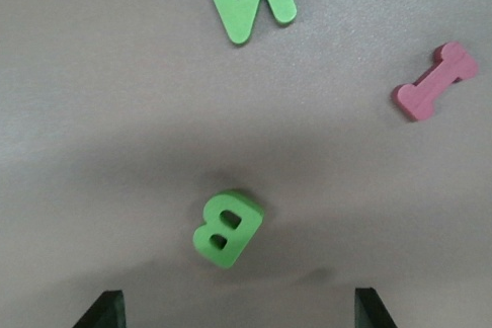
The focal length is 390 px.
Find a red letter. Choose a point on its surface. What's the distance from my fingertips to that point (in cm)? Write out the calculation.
Where the fingertips would meet: pixel (240, 296), depth ≈ 16.4 cm
Red letter: pixel (434, 80), depth ≈ 15.6 cm
Ahead = object depth - fingertip depth = 15.6 - 16.4 = -0.8 cm
Right of the fingertips ≈ 7.8 cm
Down from the fingertips ≈ -8.9 cm
Total distance = √(ahead² + right² + down²) = √((-0.8)² + 7.8² + (-8.9)²) = 11.9 cm
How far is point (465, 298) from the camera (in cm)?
17.9
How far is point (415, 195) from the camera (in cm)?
17.2
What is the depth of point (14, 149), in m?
0.178
